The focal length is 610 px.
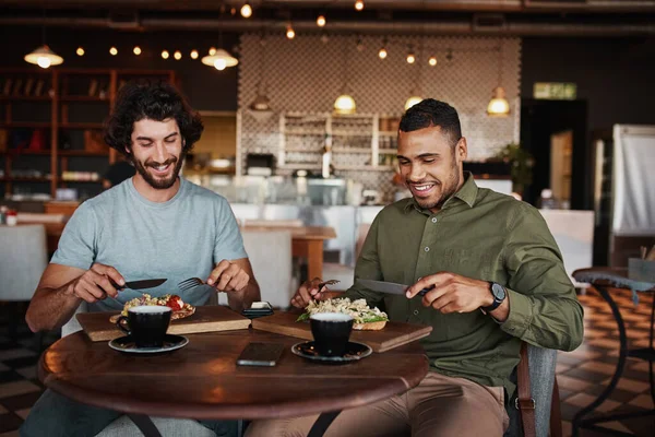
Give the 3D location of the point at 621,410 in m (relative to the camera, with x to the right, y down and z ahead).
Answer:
(1.65, 1.08, 3.41)

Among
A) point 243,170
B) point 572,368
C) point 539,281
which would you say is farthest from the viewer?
point 243,170

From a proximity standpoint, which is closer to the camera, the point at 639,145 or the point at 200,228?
the point at 200,228

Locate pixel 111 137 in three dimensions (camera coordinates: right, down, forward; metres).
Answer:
(-0.82, -0.31, 2.29)

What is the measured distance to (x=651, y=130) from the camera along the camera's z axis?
909 cm

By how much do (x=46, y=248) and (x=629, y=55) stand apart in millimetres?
9261

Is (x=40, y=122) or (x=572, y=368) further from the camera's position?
(x=40, y=122)

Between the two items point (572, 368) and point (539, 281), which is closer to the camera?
point (539, 281)

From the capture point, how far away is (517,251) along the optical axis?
1804 millimetres

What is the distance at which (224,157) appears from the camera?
1071cm

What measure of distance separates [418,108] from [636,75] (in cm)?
937

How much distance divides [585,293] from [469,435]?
693cm

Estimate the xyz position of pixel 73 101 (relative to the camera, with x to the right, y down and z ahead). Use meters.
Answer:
(-4.11, -1.90, 9.83)

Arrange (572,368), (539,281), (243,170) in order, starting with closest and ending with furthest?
(539,281) → (572,368) → (243,170)

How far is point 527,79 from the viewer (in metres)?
10.0

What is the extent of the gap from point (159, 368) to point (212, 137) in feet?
35.0

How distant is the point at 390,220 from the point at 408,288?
71 centimetres

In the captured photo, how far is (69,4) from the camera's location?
7.85m

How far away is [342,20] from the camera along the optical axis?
8.55 meters

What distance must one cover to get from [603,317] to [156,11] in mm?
7200

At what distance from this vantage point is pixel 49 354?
51.4 inches

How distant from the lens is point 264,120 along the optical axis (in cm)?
1019

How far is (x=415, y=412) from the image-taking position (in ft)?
5.48
